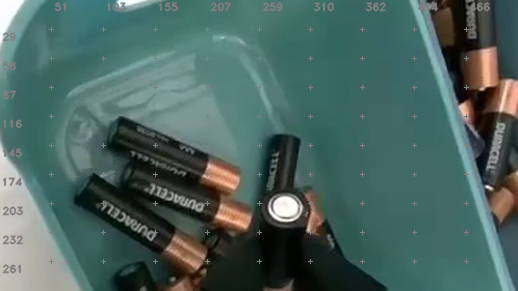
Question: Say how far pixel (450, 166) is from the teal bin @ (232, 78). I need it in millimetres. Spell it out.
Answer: Seventy-two millimetres

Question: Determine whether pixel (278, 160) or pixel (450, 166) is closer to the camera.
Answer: Pixel (450, 166)

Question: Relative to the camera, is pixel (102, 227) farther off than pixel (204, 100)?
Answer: No

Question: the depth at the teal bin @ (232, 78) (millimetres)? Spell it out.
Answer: One hundred fifty-one millimetres

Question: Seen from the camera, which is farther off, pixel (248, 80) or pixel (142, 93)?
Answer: Pixel (248, 80)

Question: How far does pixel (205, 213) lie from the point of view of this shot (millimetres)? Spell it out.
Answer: One hundred thirty-six millimetres

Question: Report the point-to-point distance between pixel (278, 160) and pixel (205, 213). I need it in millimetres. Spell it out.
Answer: Thirty-three millimetres

